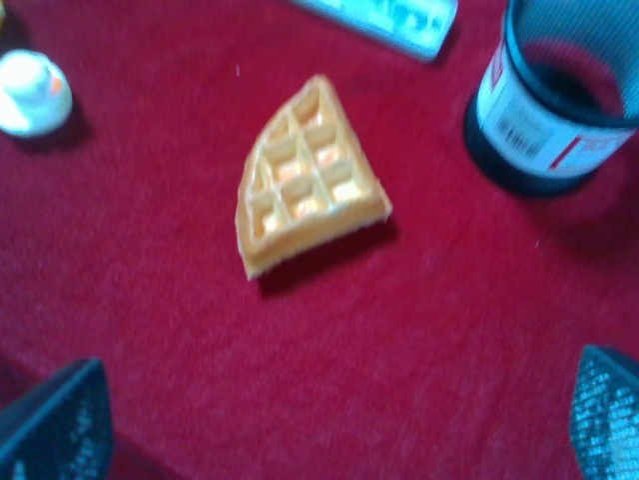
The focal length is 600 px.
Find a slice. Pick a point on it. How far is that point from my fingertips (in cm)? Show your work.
Where the fingertips would meet: at (341, 398), depth ≈ 12.0 cm
Slice: at (310, 190), depth ≈ 31.4 cm
Forward = object depth - fingertip depth = 31.4 - 12.0 = 19.4 cm
Right of the fingertips ≈ -0.9 cm
Down from the fingertips ≈ -5.8 cm
Distance = sqrt(forward^2 + right^2 + down^2) = sqrt(19.4^2 + (-0.9)^2 + (-5.8)^2) = 20.3 cm
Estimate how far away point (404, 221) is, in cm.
33.8
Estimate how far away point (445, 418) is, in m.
0.31
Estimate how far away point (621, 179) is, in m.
0.34
